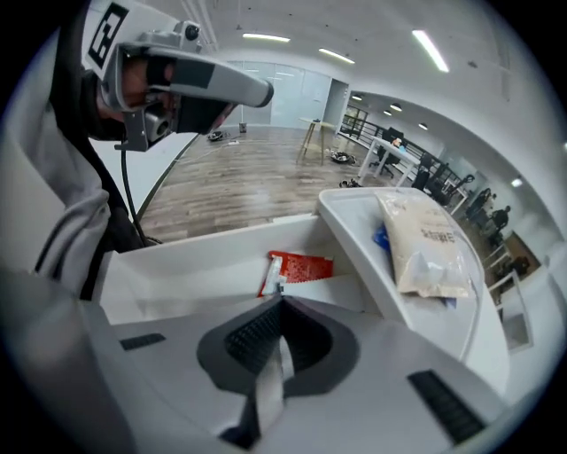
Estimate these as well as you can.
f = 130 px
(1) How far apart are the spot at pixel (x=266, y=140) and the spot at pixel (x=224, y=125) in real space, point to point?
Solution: ~241 cm.
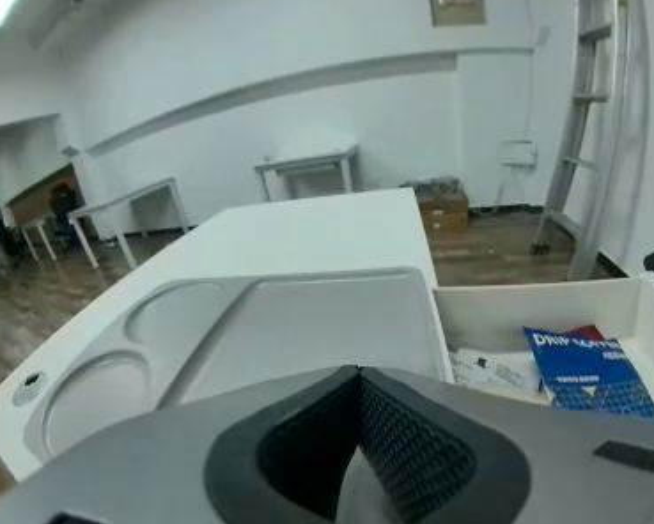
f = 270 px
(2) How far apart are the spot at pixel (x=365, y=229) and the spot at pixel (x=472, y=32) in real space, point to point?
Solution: ~237 cm.
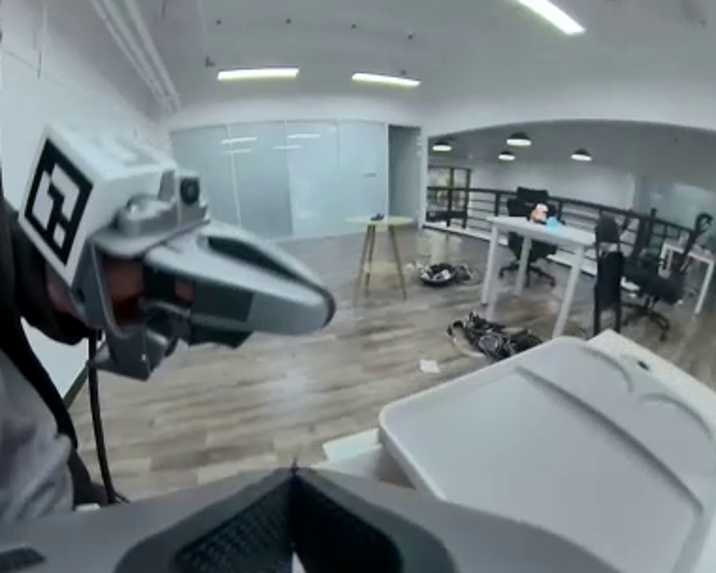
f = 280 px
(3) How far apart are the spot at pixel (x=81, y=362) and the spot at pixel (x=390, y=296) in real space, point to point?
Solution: ~262 cm.
